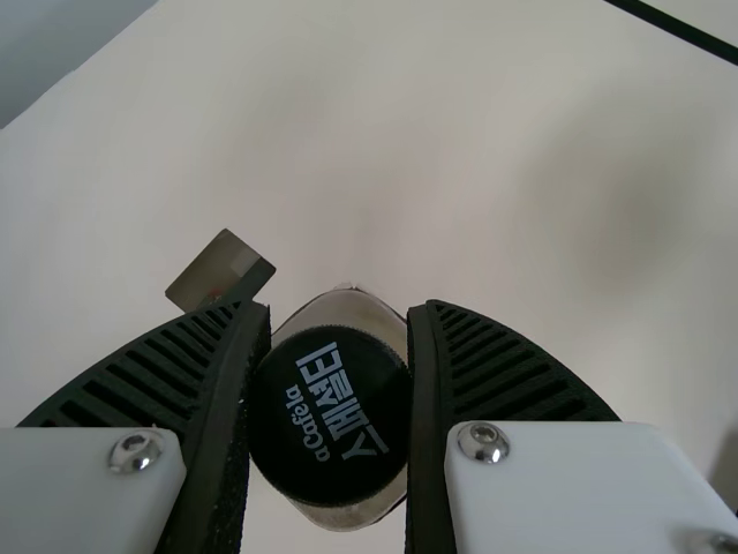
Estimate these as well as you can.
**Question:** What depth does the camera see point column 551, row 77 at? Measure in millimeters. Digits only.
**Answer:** 359

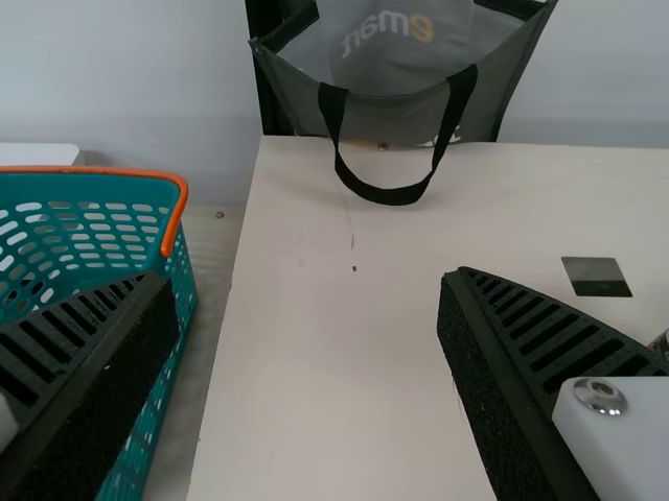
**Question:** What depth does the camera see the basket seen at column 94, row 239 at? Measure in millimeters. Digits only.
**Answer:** 535

